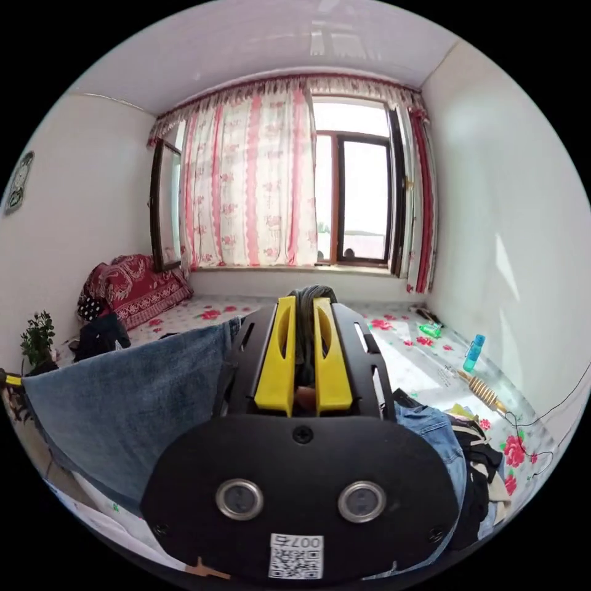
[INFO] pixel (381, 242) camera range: 1776 mm
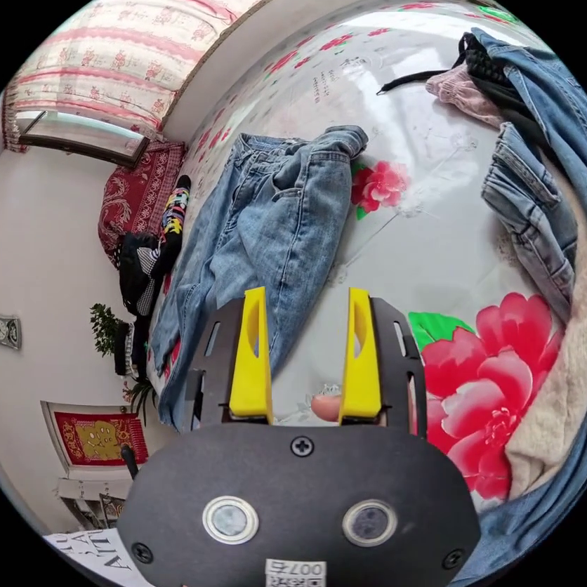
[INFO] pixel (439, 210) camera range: 172 mm
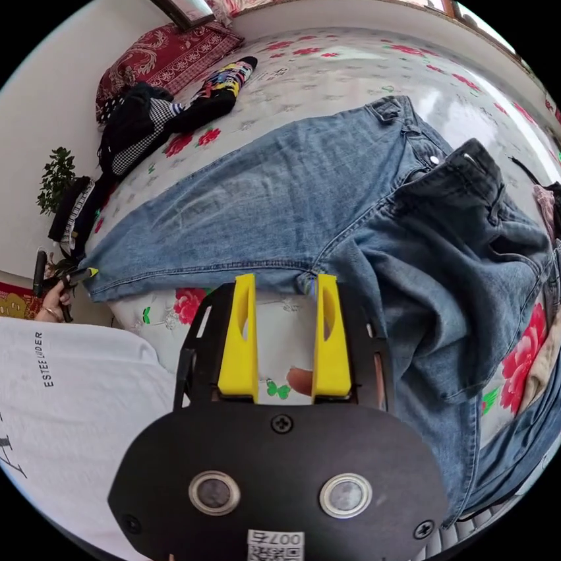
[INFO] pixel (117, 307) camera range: 427 mm
